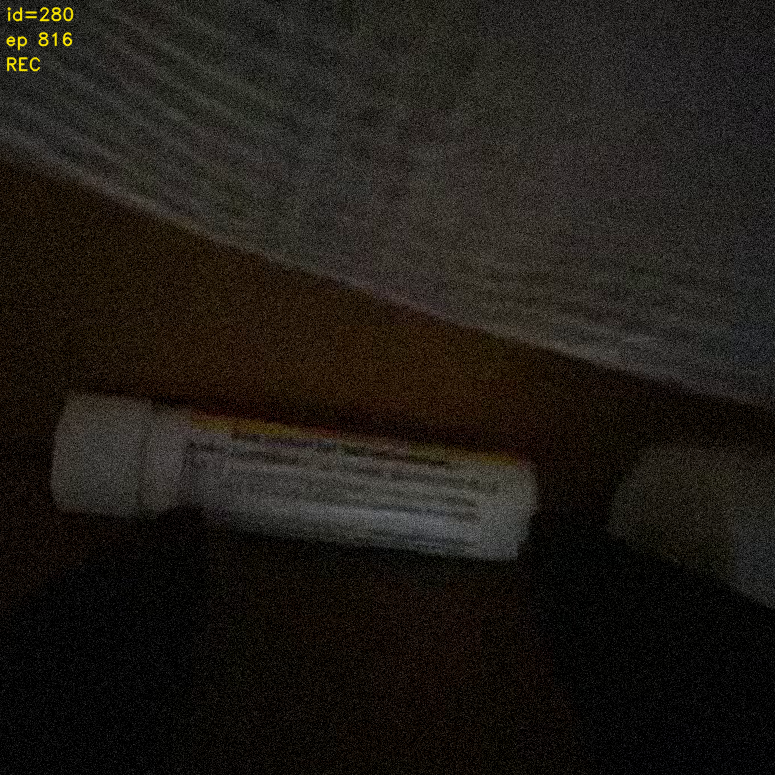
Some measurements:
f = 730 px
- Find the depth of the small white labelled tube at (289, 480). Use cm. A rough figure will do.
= 11
